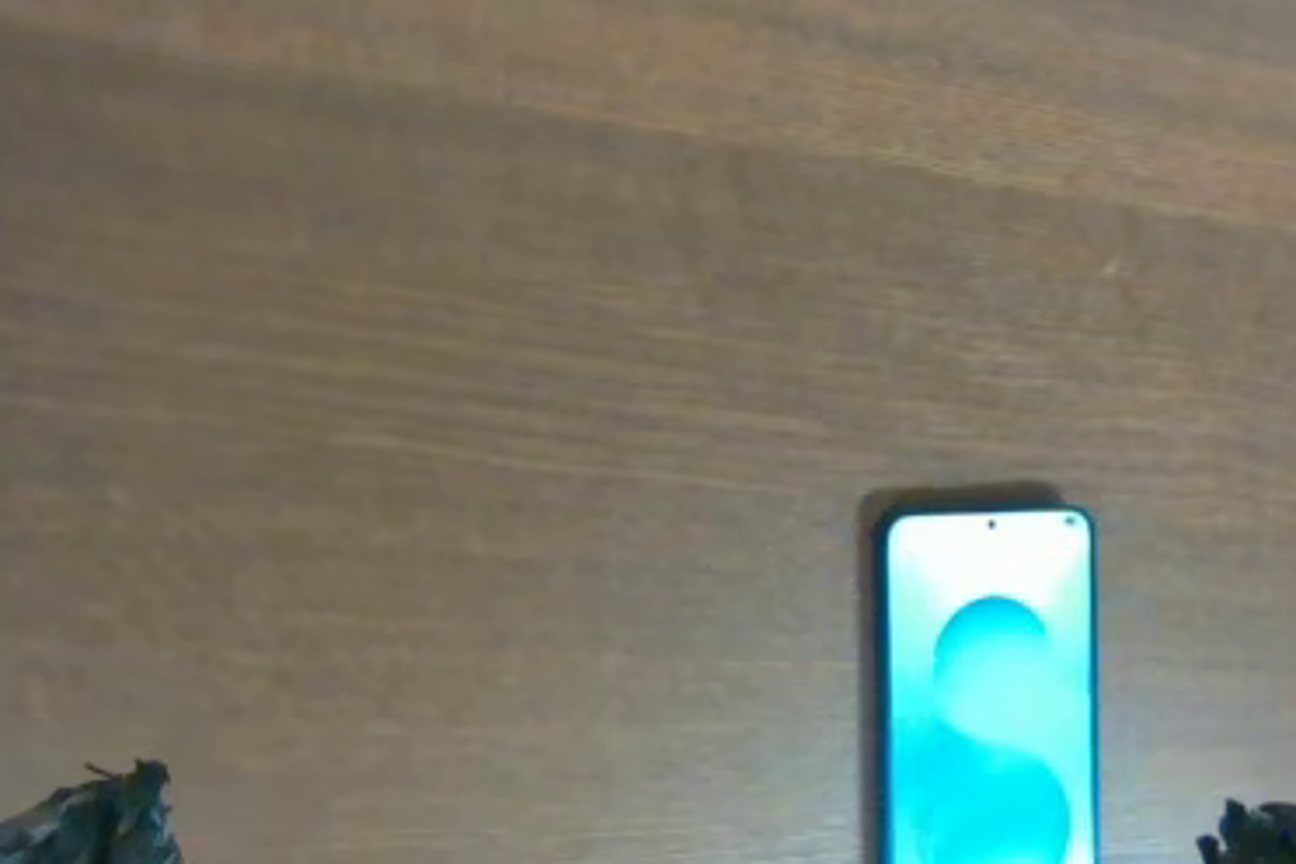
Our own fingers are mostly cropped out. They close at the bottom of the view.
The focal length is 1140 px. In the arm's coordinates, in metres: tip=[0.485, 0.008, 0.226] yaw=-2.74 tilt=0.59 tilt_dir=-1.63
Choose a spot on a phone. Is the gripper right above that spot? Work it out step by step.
Phone: pixel (994, 569)
Where the gripper would land: (470, 621)
Gap right in the picture ≈ 0.161 m
Gap up in the picture ≈ 0.015 m
Picture right, in the arm's axes = (cos(yaw), sin(yaw)) = (cos(-2.74), sin(-2.74)) = (-0.920, -0.391)
Picture up, in the arm's axes = (-sin(yaw), cos(yaw)) = (0.391, -0.920)
Move = gap right × picture right + gap up × picture up = 0.161 × (-0.920, -0.391) + 0.015 × (0.391, -0.920) = (-0.142, -0.077) m
Goal = tip + move = (0.485, 0.008) + (-0.142, -0.077) = (0.343, -0.069) m
Length of the move = √((-0.142)² + (-0.077)²) = 0.162 m
Lined up (within 0.02 m)? 0.162 ≥ 0.02, so no
